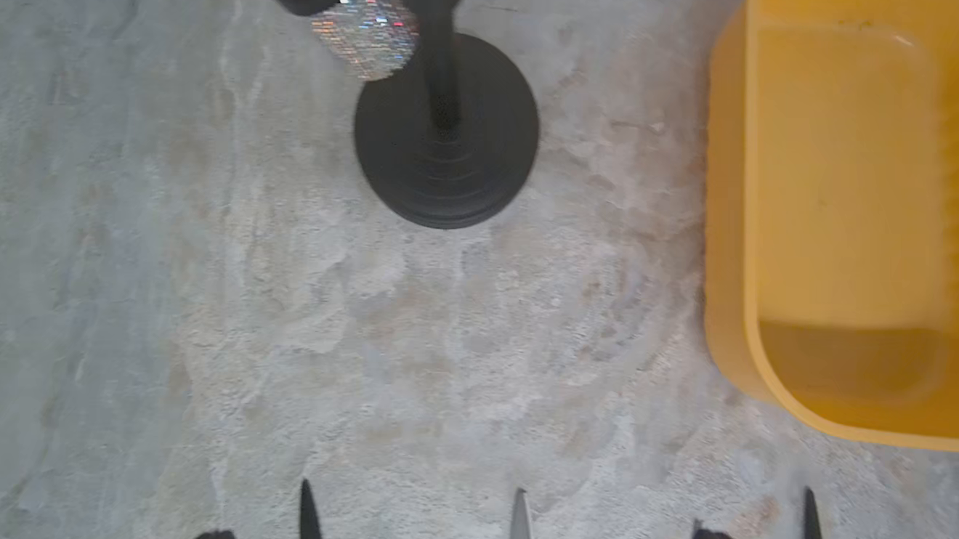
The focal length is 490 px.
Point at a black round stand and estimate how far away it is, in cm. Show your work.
Location: (447, 173)
Endpoints: (371, 186), (529, 87)
Apparent size = sqrt((529 - 371)^2 + (186 - 87)^2) = 186 px
Real size ≈ 10.4 cm
Depth = focal length * real size / apparent size = 490 * 10.4 / 186 = 27.4 cm
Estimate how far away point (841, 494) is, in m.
0.267
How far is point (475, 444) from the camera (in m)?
0.270
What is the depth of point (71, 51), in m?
0.299
